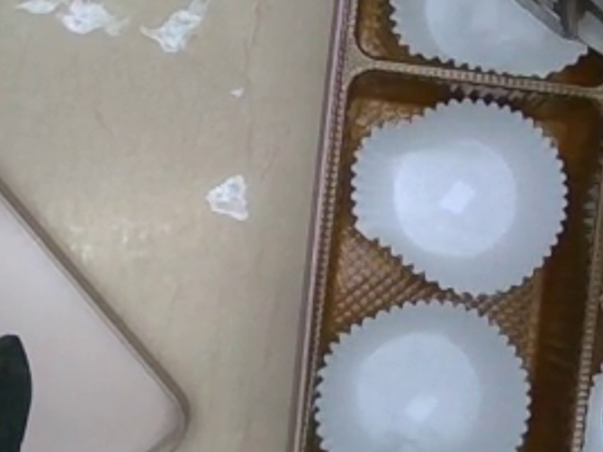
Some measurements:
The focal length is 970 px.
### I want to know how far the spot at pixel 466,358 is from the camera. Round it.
The spot at pixel 466,358 sits about 36 cm away.

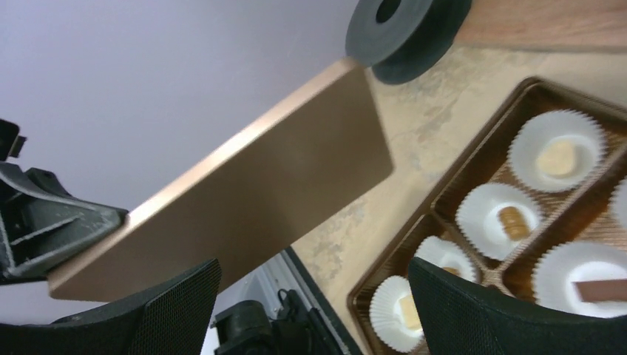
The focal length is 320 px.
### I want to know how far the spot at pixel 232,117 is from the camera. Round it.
The spot at pixel 232,117 sits about 63 cm away.

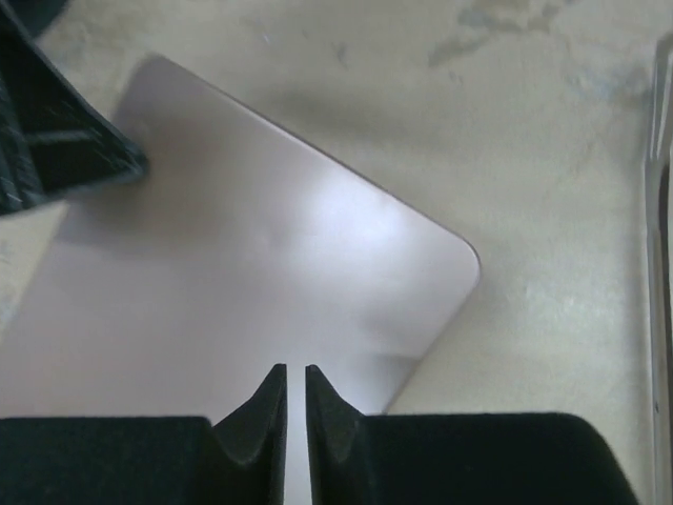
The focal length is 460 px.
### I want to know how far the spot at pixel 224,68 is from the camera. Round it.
The spot at pixel 224,68 sits about 31 cm away.

